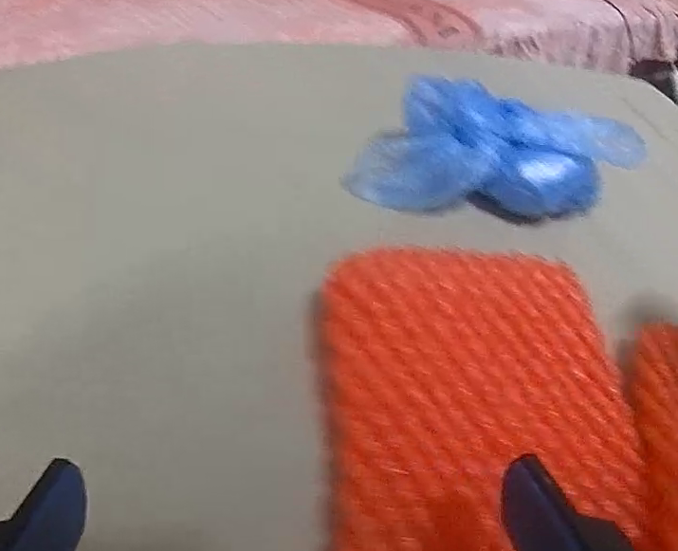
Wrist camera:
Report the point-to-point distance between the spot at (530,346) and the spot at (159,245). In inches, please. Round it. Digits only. 6
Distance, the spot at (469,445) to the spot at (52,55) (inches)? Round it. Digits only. 22
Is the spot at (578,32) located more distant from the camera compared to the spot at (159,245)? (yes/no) Yes.
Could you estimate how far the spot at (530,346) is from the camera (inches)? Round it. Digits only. 7
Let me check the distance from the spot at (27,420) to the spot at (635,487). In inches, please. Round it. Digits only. 7
